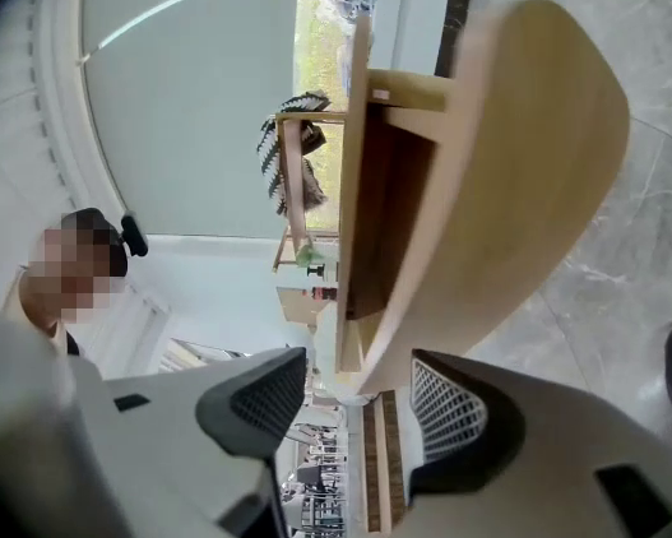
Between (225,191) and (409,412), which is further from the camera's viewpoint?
(225,191)

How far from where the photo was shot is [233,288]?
1749mm

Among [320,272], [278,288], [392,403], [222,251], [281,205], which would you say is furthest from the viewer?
[278,288]

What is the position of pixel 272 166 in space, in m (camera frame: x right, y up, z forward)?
(-0.225, 0.346, 0.602)

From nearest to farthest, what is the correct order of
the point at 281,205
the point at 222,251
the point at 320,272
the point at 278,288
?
1. the point at 281,205
2. the point at 320,272
3. the point at 222,251
4. the point at 278,288

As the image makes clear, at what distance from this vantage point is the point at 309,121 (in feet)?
2.46

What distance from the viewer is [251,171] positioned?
3.729 ft

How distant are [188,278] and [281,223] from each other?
3.802ft

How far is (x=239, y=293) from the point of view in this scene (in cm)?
180.8

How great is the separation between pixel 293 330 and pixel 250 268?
111.9 cm

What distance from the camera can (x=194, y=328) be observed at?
2.63m

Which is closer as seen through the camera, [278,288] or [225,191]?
[225,191]

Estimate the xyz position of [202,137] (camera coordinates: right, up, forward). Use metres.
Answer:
(-0.872, 0.808, 0.956)

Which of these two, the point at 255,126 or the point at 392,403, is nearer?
the point at 255,126

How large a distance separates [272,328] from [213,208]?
1532 millimetres

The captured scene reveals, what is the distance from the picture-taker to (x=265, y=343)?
9.020 ft

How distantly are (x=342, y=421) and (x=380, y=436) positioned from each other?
3.221 feet

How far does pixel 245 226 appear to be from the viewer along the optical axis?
1468mm

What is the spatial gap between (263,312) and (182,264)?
3.051 ft

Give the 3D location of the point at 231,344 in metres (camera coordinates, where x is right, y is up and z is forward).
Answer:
(-1.747, -1.256, 2.968)

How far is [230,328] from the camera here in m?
2.45

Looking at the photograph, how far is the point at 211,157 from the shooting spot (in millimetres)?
1059

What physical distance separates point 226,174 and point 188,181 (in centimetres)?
35.2
